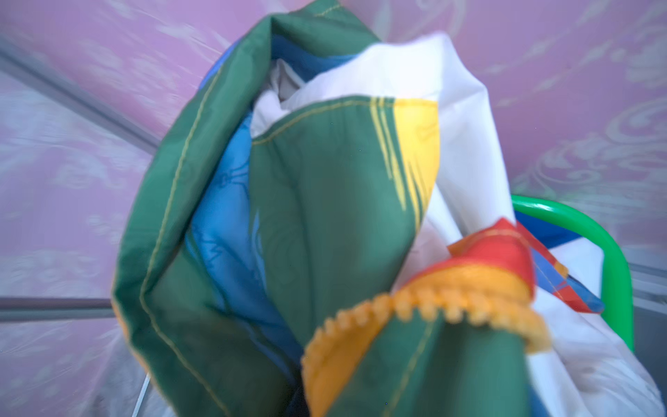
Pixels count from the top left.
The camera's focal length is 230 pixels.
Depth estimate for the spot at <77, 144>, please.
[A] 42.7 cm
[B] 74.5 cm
[A]
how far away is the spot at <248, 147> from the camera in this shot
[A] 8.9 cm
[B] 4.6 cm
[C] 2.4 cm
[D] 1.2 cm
[A]
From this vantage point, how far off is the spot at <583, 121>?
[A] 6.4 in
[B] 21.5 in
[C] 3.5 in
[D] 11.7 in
[A]
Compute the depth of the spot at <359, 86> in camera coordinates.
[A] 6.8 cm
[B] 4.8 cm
[A]
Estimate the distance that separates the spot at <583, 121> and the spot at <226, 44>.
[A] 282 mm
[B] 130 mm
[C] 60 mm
[A]
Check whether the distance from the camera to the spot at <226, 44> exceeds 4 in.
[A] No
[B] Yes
[B]
